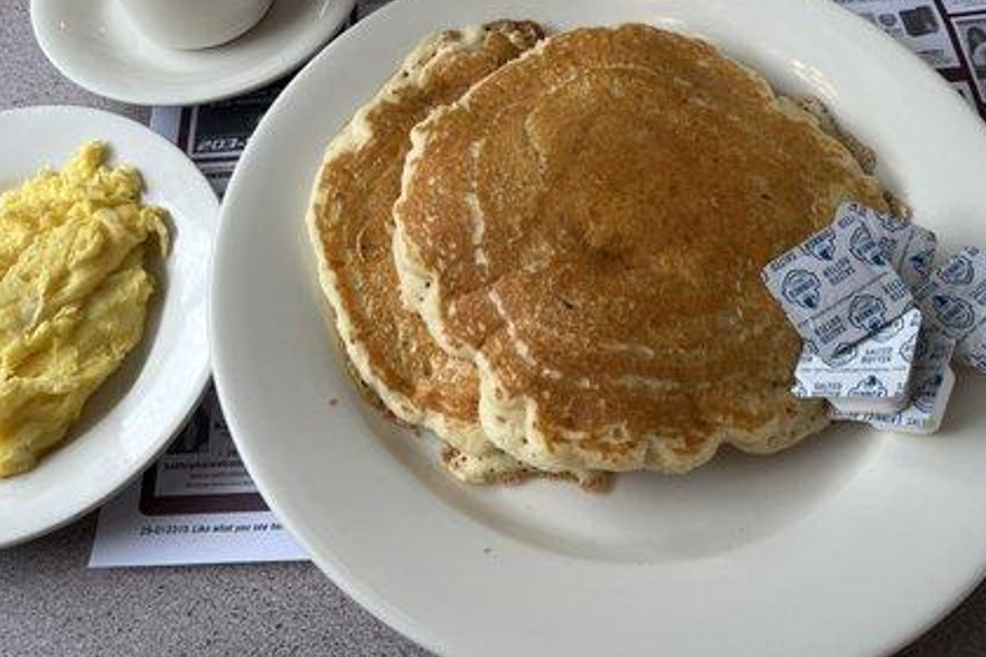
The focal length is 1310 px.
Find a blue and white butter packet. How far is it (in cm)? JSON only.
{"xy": [839, 285], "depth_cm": 40.6}
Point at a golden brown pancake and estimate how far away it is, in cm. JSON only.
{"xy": [620, 247], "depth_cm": 43.2}
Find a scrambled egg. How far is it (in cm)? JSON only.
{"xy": [10, 336], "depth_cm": 48.4}
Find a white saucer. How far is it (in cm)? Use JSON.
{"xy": [219, 69], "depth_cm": 56.5}
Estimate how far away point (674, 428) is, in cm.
41.6
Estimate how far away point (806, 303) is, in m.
0.410
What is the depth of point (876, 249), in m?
0.413
